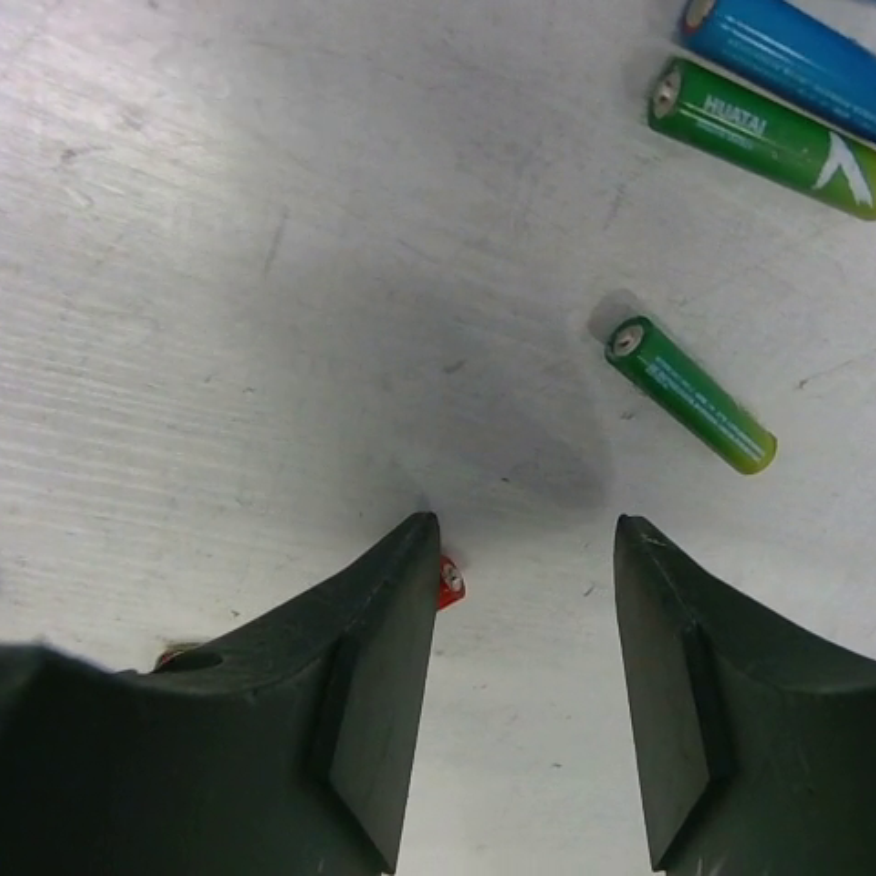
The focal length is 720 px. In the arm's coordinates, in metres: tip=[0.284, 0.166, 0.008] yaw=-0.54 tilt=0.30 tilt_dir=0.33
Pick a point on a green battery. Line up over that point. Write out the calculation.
Green battery: pixel (698, 108)
Where the gripper would land: (520, 512)
Error right in the picture ≈ 0.023 m
Error up in the picture ≈ 0.082 m
Picture right, in the arm's axes = (cos(yaw), sin(yaw)) = (cos(-0.54), sin(-0.54)) = (0.858, -0.514)
Picture up, in the arm's axes = (-sin(yaw), cos(yaw)) = (0.514, 0.858)
Move = error right · picture right + error up · picture up = 0.023 · (0.858, -0.514) + 0.082 · (0.514, 0.858) = (0.062, 0.059) m
Target = tip + move = (0.284, 0.166) + (0.062, 0.059) = (0.346, 0.225) m
Distance to move = √(0.062² + 0.059²) = 0.086 m
Lined up to begin with (within 0.02 m)? 0.086 ≥ 0.02, so no
